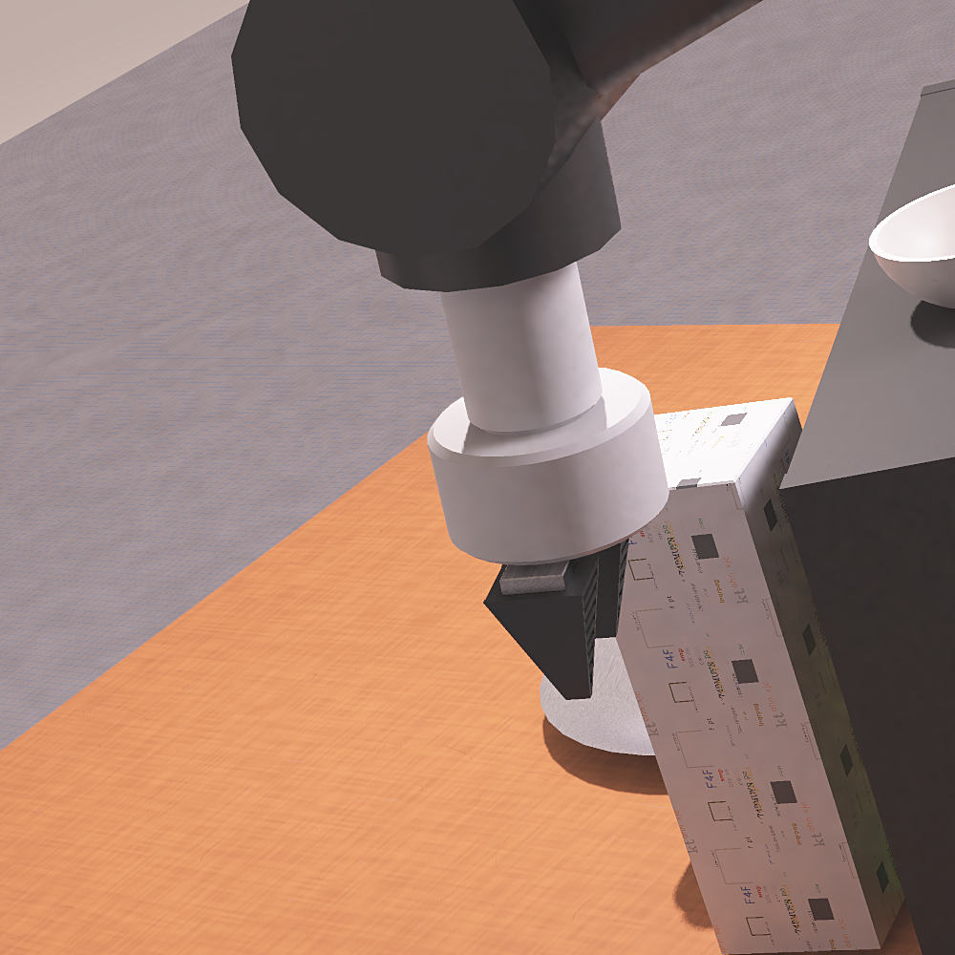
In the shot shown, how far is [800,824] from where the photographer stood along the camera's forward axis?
1198 mm

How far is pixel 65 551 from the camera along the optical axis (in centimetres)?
408.2

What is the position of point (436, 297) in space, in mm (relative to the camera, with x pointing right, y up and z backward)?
(-59, 263, -4556)

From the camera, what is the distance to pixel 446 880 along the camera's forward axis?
4.520ft

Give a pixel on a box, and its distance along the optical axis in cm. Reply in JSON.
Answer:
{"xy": [751, 697], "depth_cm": 117.9}

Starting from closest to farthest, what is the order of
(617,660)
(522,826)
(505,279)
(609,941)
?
(505,279) → (609,941) → (522,826) → (617,660)

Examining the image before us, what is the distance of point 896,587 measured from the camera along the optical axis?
3.641 ft

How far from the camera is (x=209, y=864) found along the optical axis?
1.463 m

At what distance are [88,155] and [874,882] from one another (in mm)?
4955

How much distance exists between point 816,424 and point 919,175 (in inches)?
10.03

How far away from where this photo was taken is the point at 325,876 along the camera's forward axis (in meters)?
1.417

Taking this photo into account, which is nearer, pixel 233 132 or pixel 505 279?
pixel 505 279

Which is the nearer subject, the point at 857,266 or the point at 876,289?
the point at 876,289

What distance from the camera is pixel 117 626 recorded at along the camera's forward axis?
379.1 cm

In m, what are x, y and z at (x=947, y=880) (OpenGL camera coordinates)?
(0.175, -0.150, -1.159)

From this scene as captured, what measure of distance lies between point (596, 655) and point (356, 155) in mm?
605

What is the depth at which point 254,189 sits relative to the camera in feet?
17.757

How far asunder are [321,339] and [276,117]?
11.849 ft
